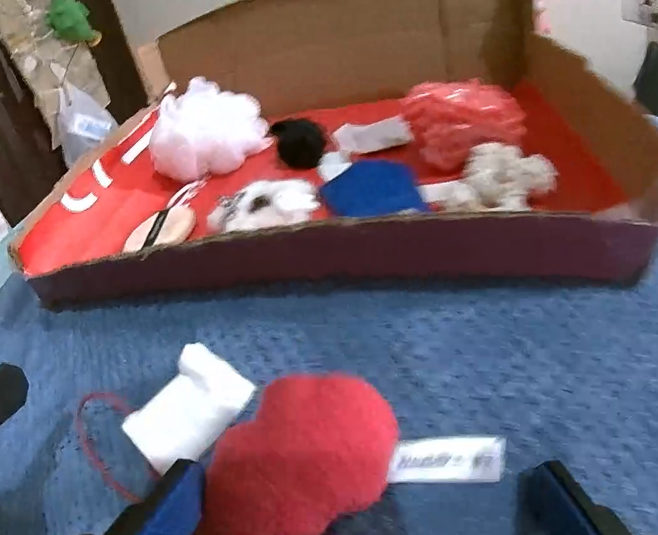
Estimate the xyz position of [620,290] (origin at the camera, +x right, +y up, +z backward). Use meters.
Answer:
(0.125, -0.003, -0.134)

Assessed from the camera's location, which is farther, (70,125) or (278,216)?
(70,125)

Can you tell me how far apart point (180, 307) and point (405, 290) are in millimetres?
113

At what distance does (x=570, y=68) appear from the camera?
0.181 meters

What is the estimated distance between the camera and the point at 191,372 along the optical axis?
131mm

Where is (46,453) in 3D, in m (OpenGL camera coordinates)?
(-0.147, -0.082, -0.142)

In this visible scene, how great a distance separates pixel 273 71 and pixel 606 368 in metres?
0.368

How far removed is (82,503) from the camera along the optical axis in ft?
0.389

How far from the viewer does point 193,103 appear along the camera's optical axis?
25.9 cm

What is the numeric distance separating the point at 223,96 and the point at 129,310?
0.167 meters

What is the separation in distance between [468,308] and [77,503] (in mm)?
187

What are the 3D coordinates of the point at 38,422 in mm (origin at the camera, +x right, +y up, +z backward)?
(-165, -73, -159)

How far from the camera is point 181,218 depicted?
0.780 ft

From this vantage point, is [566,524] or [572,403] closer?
[566,524]

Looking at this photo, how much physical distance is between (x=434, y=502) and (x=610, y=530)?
5.4cm

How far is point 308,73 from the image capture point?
34.8cm

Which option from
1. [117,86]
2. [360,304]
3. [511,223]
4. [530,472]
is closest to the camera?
[530,472]

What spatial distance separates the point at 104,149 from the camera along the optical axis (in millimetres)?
288

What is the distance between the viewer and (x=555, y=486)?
76 millimetres

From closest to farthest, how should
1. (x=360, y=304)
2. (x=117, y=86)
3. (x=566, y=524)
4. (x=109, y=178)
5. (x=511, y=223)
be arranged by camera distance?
1. (x=566, y=524)
2. (x=511, y=223)
3. (x=360, y=304)
4. (x=109, y=178)
5. (x=117, y=86)

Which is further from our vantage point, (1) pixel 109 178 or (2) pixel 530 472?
(1) pixel 109 178

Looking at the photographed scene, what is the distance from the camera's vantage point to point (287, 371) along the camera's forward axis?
14.4 centimetres

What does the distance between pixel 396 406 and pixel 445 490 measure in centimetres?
3.4
